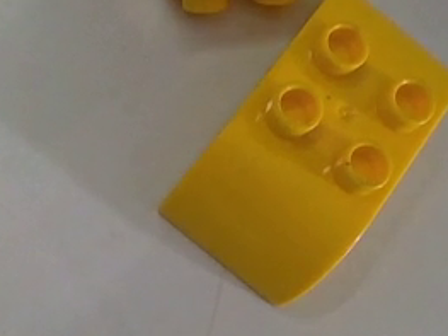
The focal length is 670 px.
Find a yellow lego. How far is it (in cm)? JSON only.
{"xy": [295, 178], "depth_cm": 12.0}
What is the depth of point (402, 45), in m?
0.131
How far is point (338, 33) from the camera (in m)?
0.124
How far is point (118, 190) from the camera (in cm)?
13.3
